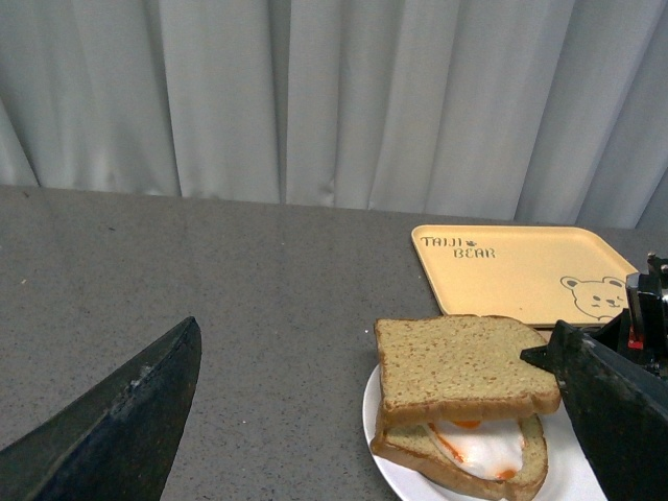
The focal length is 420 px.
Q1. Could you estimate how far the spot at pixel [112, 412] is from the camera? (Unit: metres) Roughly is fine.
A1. Around 0.07 m.

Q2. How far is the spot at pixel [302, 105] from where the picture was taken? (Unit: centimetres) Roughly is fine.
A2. Around 63 cm.

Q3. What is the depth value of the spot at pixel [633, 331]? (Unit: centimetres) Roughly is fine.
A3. Around 28 cm.

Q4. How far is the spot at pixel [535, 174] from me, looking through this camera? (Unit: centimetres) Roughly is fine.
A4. Around 70 cm.

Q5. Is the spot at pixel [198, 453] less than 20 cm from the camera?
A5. No.

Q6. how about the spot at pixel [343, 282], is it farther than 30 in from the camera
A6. No.

